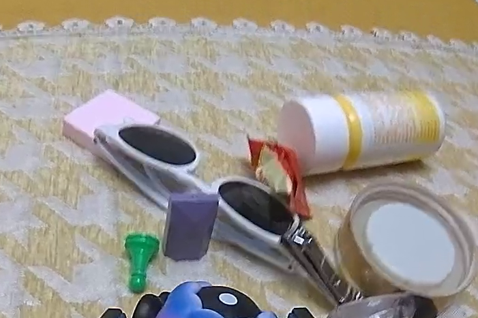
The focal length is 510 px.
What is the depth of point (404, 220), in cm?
26.1
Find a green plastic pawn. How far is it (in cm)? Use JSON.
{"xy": [138, 262], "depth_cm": 23.1}
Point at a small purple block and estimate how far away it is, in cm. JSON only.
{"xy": [189, 225], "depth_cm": 23.2}
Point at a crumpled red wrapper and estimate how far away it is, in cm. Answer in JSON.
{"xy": [277, 170], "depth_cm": 26.9}
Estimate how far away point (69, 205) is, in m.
0.257
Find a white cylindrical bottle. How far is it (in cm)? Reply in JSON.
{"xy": [362, 133], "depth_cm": 27.9}
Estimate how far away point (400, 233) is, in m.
0.254
